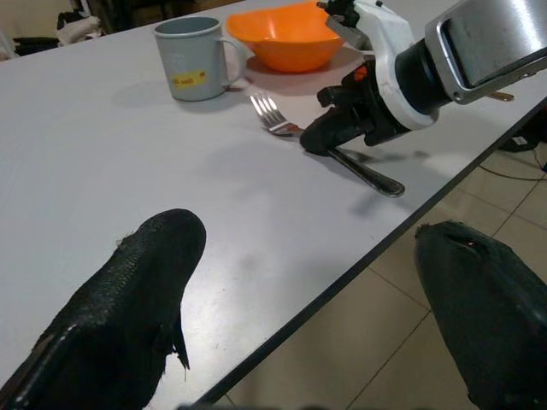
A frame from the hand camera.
(1) From where this photo was taken, how far away is the point at (404, 347)? A rough figure will do.
Solution: 84 cm
(2) Hey, which is nearer the camera, the point at (229, 196) or the point at (297, 244)?
Solution: The point at (297, 244)
(3) What's the distance from my viewpoint to the point at (251, 213)? A rough figure will do.
Solution: 27 cm
(4) The point at (104, 99) or the point at (111, 182): which one is nearer the camera?
Solution: The point at (111, 182)
(5) Could you estimate how far the point at (320, 51) is from the camera? A rough figure will do.
Solution: 43 cm
